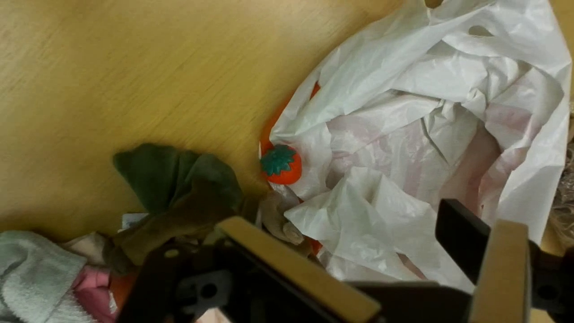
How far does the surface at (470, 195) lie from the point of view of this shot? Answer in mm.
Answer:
The surface at (470, 195) has a depth from the camera of 412 millimetres.
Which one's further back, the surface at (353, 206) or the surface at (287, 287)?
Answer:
Between the surface at (353, 206) and the surface at (287, 287), the object deeper in the scene is the surface at (353, 206).
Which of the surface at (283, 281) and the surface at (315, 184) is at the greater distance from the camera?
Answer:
Out of the surface at (283, 281) and the surface at (315, 184), the one further from the camera is the surface at (315, 184).
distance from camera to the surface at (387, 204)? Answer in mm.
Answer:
In this image, the depth of the surface at (387, 204) is roughly 318 millimetres.
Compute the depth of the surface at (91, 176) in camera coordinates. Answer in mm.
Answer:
The surface at (91, 176) is at a depth of 350 millimetres.
